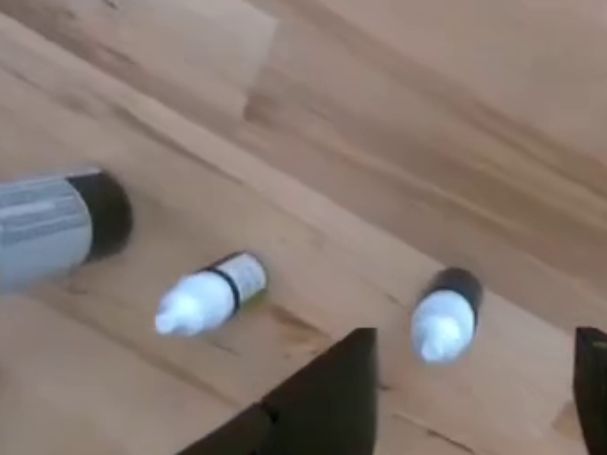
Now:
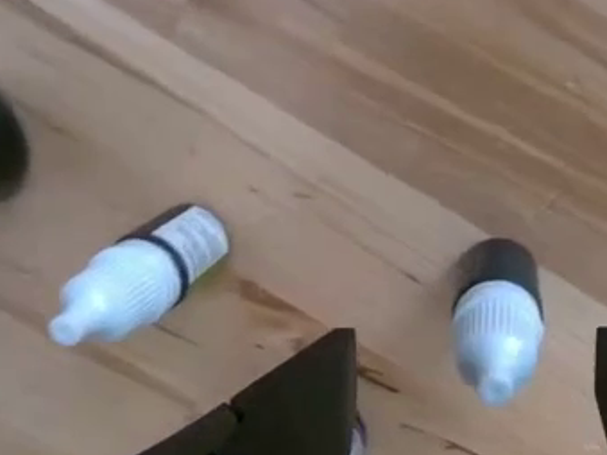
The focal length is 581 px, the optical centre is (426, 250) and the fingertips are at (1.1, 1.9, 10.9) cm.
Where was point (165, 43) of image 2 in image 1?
[228, 145]
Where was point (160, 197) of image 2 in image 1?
[221, 249]
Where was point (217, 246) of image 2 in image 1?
[259, 279]
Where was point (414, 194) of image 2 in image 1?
[393, 239]
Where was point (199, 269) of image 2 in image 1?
[246, 293]
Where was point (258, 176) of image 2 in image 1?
[287, 231]
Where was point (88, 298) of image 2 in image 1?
[176, 304]
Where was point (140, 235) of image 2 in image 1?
[208, 269]
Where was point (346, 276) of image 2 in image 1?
[348, 300]
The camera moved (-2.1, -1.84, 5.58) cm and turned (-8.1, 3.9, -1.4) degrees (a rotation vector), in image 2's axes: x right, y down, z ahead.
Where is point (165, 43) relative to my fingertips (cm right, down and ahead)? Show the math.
Same point in image 1: (228, 145)
Lens distortion: small, but there's too little parallax to triangulate reliably
Depth by eye ≈ 13.0 cm
Right of the camera = (x - centre x) * depth / focal length = (165 - 426) * 13.0 / 581 = -5.8 cm
Down from the camera = (y - centre y) * depth / focal length = (43 - 250) * 13.0 / 581 = -4.6 cm
From the fingertips = (right, down, depth) - fingertips = (-5.8, -4.6, 13.0) - (1.1, 1.9, 10.9) = (-6.9, -6.5, 2.1) cm
Would closing now pinch that exact spot? no
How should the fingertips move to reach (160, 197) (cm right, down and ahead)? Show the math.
Same point in image 1: (221, 249)
Lens distortion: small
Without the rotation = (221, 249) rotated by (8.1, -3.9, 1.4) degrees = (174, 159)
Disparity in y = 159 - 197 = -38 px
Pixels from centre = 159 - 250 = -91 px
Depth = (focal length * move down - pixels from centre * move ahead) / disparity = (581 * (-1.84) - (-91) * 5.58) / (-38) = (-1069.04 - (-507.78)) / (-38) = -561.26 / (-38) = 14.8 cm
Right of the camera = (x - centre x) * depth / focal length = (160 - 426) * 14.8 / 581 = -6.8 cm
Down from the camera = (y - centre y) * depth / focal length = (197 - 250) * 14.8 / 581 = -1.4 cm
From the fingertips = (right, down, depth) - fingertips = (-6.8, -1.4, 14.8) - (1.1, 1.9, 10.9) = (-7.9, -3.3, 3.9) cm
Would closing now pinch that exact spot? no
